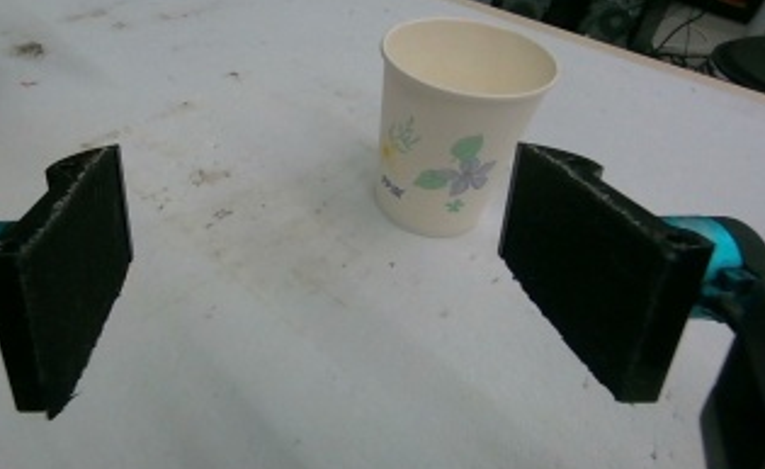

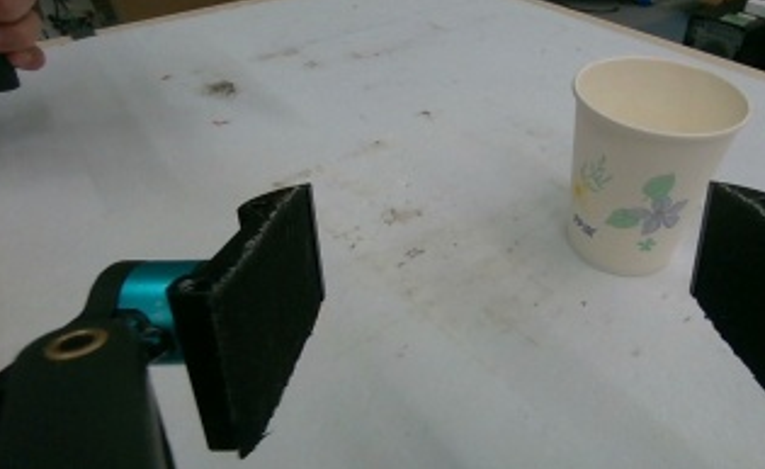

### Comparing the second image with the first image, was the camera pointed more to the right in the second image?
no

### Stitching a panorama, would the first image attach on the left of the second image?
no

